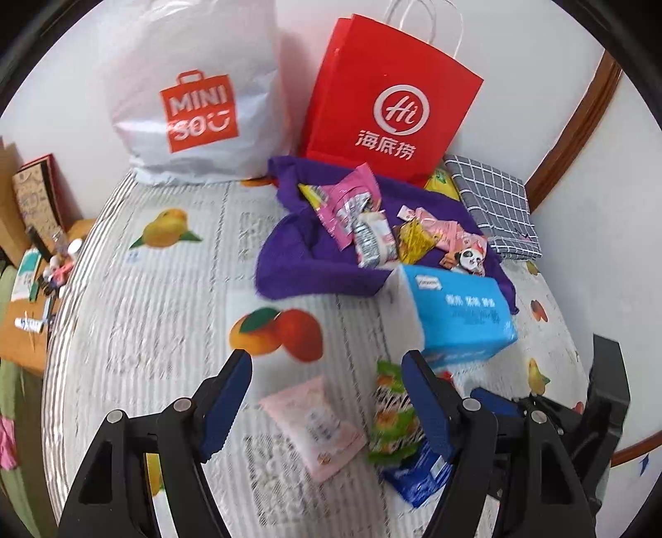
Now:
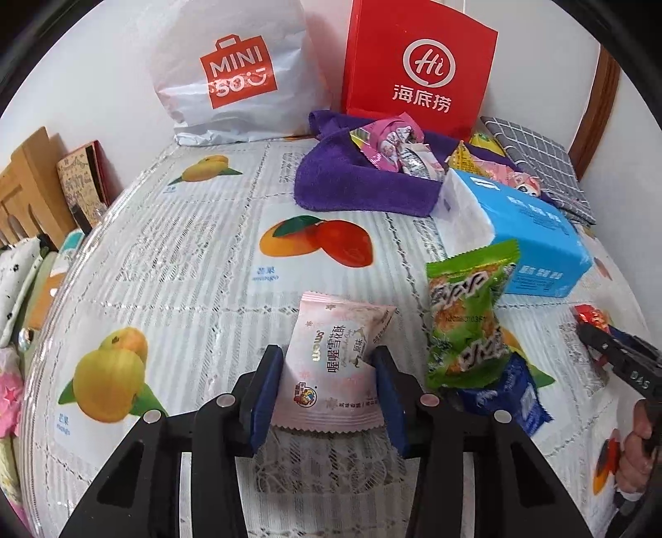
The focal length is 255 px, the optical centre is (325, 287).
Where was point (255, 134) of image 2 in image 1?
[212, 177]
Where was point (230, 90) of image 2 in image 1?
[189, 134]
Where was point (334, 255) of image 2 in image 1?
[293, 352]
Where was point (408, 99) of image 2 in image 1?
[371, 146]
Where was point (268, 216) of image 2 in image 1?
[233, 306]
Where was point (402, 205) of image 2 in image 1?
[351, 290]
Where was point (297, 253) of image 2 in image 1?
[262, 351]
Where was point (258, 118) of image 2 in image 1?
[217, 163]
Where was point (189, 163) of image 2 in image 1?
[148, 217]
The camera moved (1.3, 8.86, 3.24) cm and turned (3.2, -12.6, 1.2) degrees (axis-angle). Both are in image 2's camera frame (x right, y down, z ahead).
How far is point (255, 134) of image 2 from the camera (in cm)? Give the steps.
Match in image 1: (212, 177)
Lens distortion: too large to triangulate
Depth ≈ 31.3 cm
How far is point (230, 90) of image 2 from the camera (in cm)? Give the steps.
Match in image 1: (189, 134)
Lens distortion: too large to triangulate
Depth ≈ 24.0 cm
